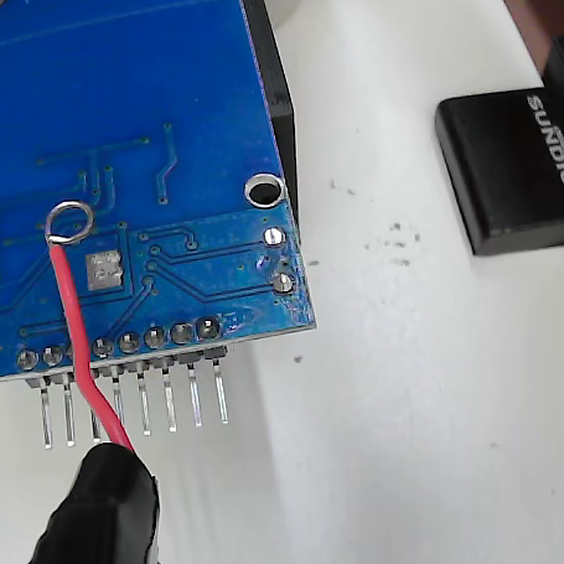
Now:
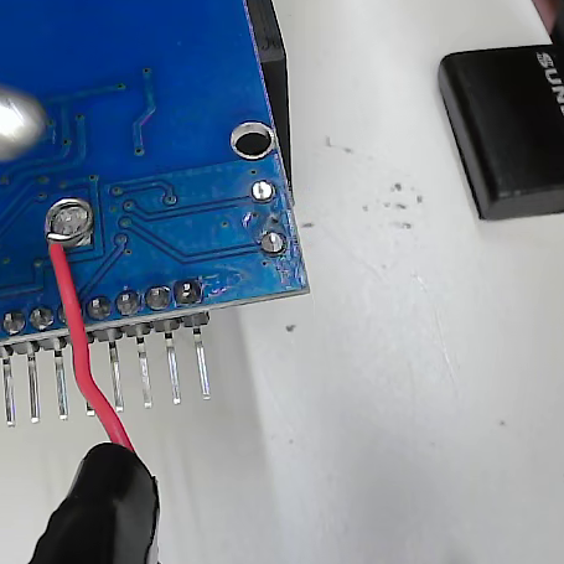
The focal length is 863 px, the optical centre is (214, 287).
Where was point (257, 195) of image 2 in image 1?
[269, 240]
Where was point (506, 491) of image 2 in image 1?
[498, 506]
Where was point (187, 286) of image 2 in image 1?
[208, 323]
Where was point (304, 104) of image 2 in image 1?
[309, 149]
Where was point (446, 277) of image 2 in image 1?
[442, 310]
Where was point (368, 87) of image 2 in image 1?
[369, 132]
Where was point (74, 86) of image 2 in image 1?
[102, 139]
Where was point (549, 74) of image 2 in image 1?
[539, 117]
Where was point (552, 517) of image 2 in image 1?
[541, 529]
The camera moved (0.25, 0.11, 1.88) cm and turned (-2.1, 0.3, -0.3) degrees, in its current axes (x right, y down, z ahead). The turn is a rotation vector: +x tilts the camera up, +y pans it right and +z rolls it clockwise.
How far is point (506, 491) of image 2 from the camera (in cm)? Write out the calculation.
Same point in image 1: (498, 506)
Lens distortion: too large to triangulate
Depth by eye ≈ 19.8 cm
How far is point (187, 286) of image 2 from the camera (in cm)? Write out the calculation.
Same point in image 1: (208, 323)
Lens distortion: small
Without the rotation = (208, 323) rotated by (2.1, -0.3, 0.3) degrees = (203, 291)
Disparity in x = 203 − 187 = 16 px
Pixels from centre = 203 − 214 = -11 px
Depth = (focal length × move right − pixels from centre × move ahead) / disparity = (863 × 0.25 − (-11) × 1.88) / 16 = (215.75 − (-20.68)) / 16 = 236.43 / 16 = 14.8 cm
